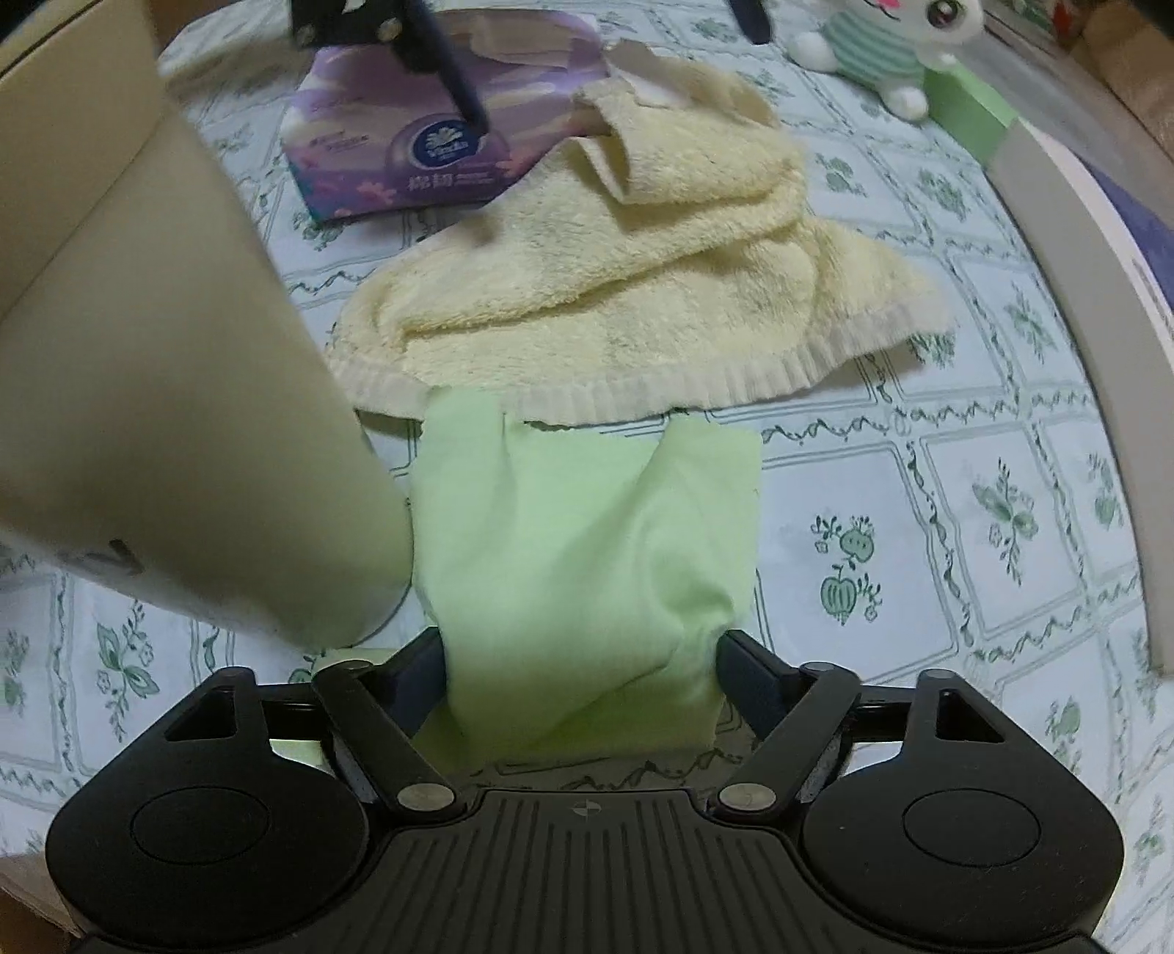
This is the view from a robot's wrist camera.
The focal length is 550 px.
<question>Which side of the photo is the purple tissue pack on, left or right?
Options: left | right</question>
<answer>left</answer>
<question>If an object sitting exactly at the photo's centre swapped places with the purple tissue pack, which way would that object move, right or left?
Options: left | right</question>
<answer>left</answer>
